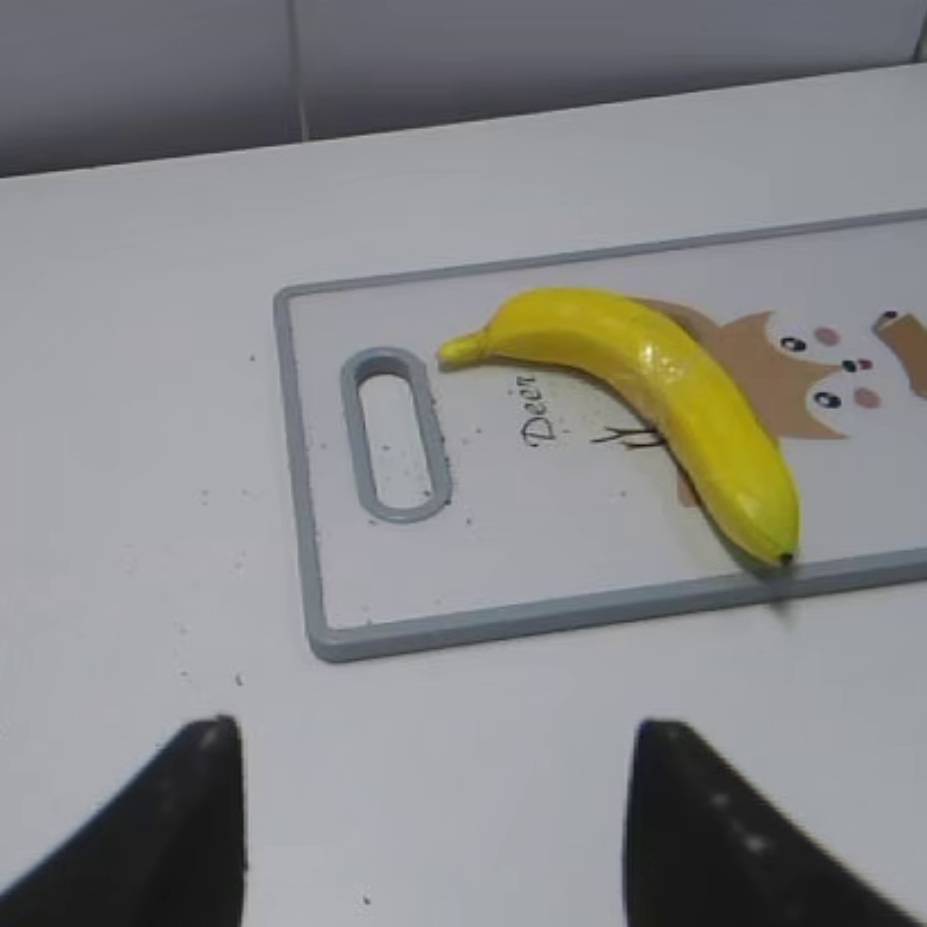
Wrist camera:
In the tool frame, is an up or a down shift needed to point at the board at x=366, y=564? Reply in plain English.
Shift down.
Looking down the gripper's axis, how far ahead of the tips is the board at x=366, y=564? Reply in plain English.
Still 0.311m.
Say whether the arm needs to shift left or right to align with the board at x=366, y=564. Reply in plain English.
I'd say left.
